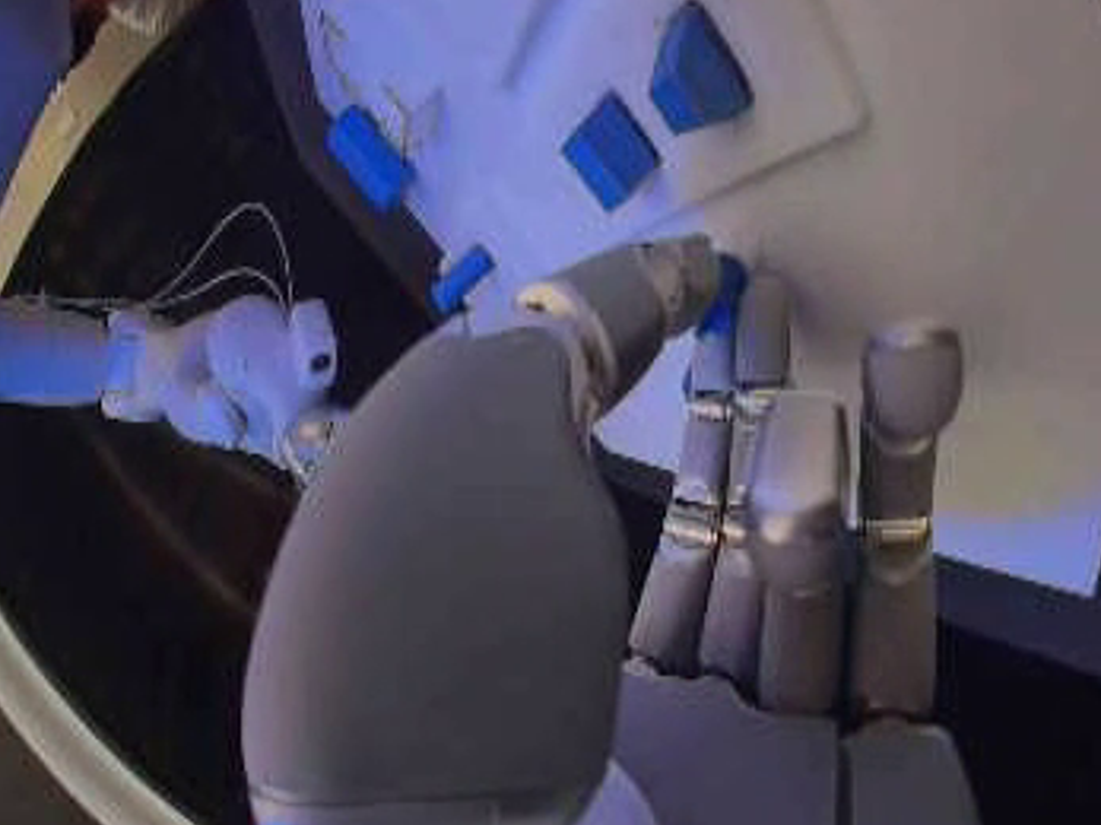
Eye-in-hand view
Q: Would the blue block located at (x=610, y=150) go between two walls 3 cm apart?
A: Yes.
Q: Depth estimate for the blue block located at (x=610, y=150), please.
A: Around 10.7 cm.
